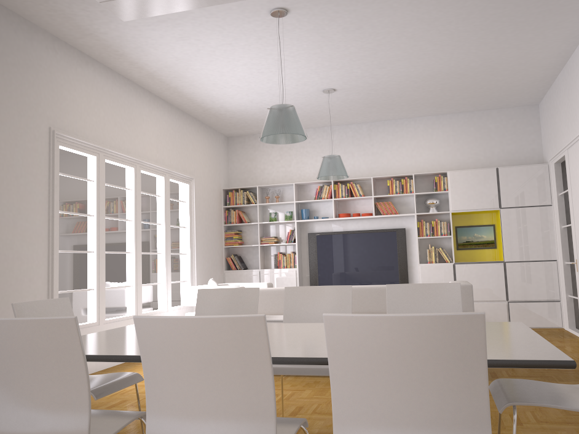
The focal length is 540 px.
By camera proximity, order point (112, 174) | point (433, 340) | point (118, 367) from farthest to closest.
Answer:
1. point (112, 174)
2. point (118, 367)
3. point (433, 340)

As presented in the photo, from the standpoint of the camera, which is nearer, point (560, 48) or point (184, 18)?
point (184, 18)

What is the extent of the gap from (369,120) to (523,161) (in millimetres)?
2581

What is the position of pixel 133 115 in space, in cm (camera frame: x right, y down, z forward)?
(-200, -130, 694)

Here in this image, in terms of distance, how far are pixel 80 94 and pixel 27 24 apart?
927mm

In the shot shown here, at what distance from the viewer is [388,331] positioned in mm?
1616

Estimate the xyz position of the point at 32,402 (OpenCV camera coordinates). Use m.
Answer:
(-0.94, 0.68, 2.00)

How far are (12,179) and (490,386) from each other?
4.26m

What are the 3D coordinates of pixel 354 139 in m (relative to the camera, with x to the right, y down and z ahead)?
(1.14, -1.36, 9.57)

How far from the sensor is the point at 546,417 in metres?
3.70

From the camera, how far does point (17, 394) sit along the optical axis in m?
2.01

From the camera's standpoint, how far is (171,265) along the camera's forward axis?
781 cm

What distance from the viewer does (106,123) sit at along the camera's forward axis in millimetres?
6327

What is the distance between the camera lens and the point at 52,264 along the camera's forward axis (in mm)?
5273

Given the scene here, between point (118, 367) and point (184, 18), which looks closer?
point (184, 18)

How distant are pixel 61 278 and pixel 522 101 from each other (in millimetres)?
7178

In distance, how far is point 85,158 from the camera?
6.00 metres

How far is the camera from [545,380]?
4788 mm

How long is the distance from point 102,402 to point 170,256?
3338mm

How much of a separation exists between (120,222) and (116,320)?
117 centimetres

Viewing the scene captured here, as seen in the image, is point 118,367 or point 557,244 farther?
point 557,244

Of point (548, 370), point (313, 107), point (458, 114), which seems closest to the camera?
point (548, 370)

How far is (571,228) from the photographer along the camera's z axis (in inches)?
316
